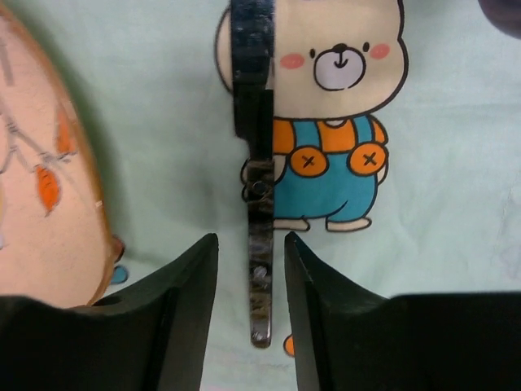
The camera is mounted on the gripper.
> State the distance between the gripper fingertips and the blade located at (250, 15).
0.091 m
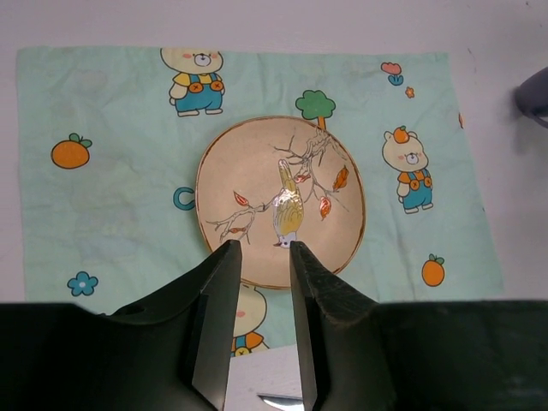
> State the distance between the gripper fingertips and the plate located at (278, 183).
0.245 m
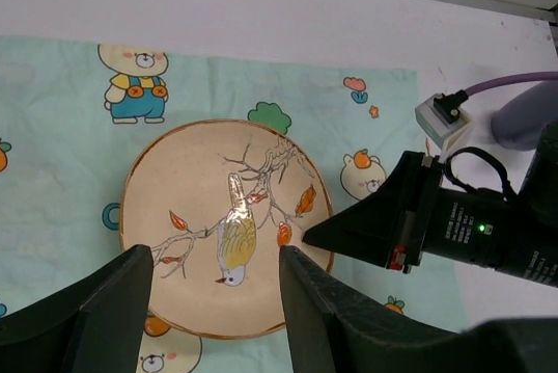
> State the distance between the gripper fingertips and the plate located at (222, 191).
0.237 m
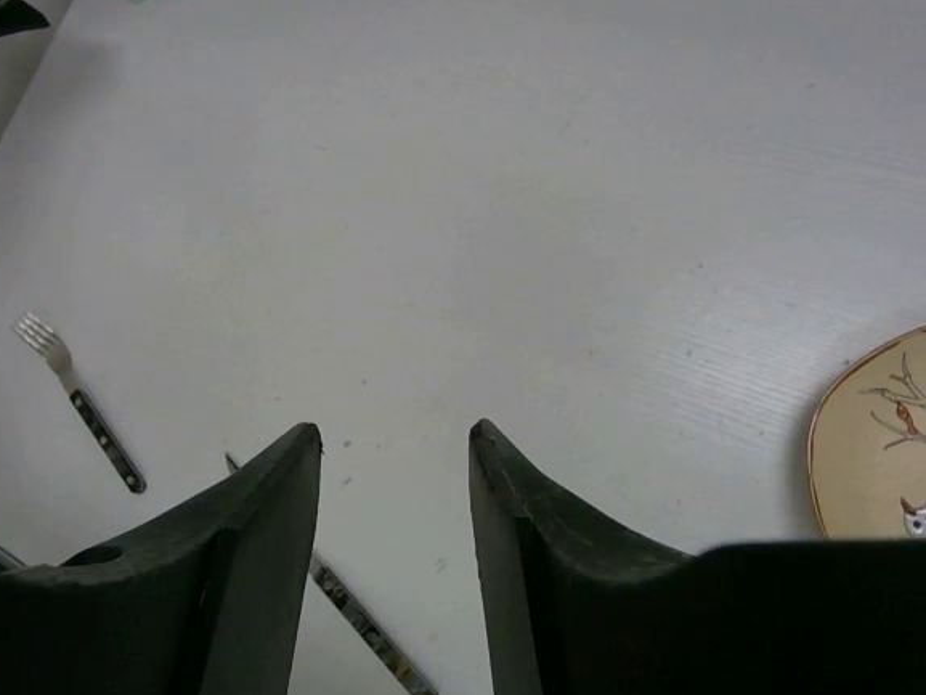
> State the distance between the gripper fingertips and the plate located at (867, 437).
0.326 m
